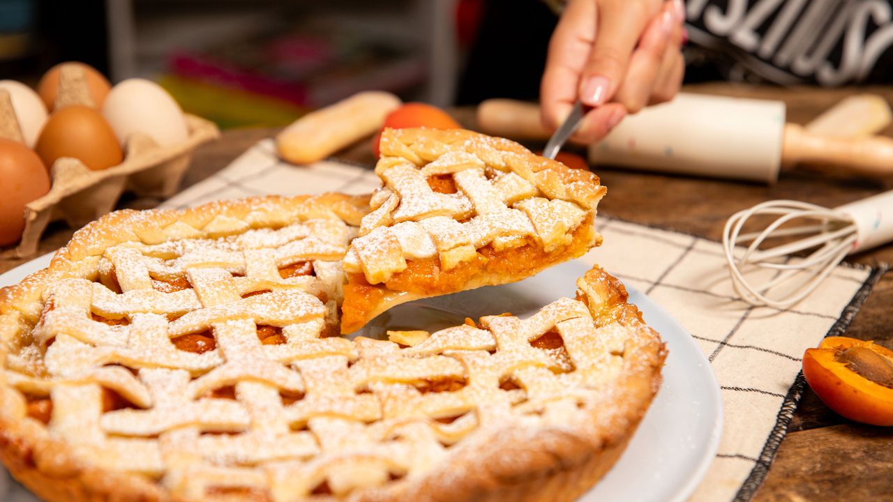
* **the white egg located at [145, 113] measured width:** 4.9 centimetres
